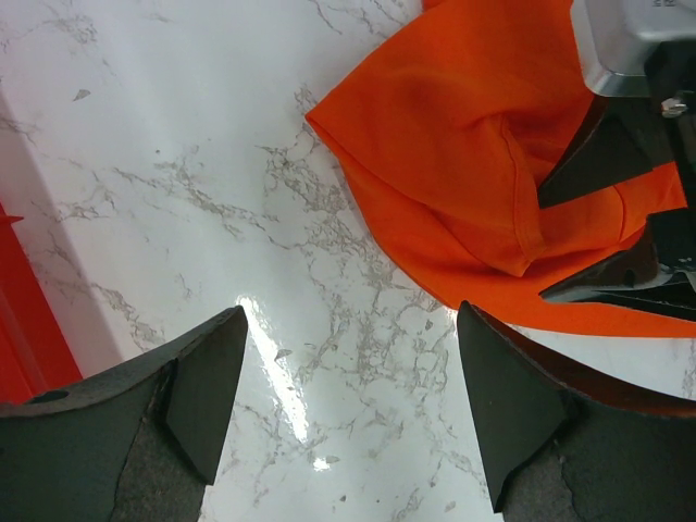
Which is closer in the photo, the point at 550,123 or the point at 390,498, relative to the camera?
the point at 550,123

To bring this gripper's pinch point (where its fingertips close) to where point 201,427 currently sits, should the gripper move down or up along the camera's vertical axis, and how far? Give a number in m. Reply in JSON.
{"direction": "down", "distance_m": 0.023}

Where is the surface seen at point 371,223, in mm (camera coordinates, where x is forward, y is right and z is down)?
(298, 12, -27)

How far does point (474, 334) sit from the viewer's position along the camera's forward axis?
5.07 inches

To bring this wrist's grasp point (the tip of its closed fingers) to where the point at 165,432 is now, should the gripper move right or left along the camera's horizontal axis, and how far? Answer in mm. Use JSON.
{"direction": "left", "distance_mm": 37}

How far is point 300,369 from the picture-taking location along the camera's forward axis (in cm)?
31.9

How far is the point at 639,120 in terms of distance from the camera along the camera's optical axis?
0.649 feet

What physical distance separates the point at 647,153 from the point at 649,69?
0.427 feet

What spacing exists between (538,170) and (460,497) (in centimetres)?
26.0

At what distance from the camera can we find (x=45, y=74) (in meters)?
0.287

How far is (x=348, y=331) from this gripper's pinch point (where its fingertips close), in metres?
0.175

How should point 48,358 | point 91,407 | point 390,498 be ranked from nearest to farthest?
1. point 91,407
2. point 48,358
3. point 390,498

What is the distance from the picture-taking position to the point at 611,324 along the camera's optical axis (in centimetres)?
33.5

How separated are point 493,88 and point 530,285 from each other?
0.134 meters

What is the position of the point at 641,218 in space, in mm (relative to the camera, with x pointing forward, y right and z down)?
(292, 198, -31)

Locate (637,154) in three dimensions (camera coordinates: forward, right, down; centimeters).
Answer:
(22.0, 14.8, -5.6)

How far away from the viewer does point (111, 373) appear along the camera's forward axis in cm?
8.9

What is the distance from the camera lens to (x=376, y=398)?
0.327 meters

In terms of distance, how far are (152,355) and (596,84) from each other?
14.0 cm

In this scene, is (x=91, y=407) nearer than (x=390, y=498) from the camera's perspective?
Yes

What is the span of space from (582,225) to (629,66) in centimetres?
19.0

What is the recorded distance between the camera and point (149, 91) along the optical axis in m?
0.295

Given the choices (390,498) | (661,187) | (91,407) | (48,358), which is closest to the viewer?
(91,407)

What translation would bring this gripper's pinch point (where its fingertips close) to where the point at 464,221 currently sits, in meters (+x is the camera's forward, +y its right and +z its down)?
(0.131, 0.074, -0.046)

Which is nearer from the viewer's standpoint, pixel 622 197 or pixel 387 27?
pixel 622 197

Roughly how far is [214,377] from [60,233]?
250 mm

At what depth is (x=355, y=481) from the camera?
0.330m
